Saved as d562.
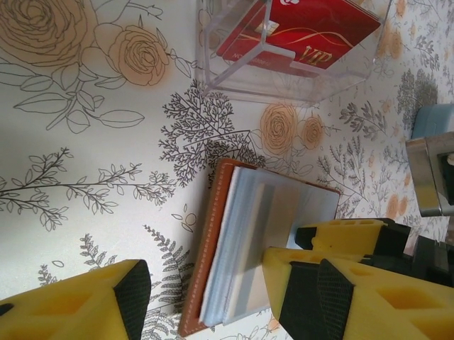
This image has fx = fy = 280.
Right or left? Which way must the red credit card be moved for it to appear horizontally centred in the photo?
Left

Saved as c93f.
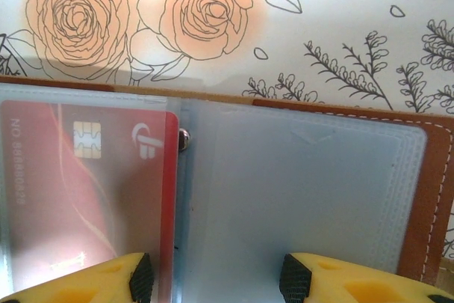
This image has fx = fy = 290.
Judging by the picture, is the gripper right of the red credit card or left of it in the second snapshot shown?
Right

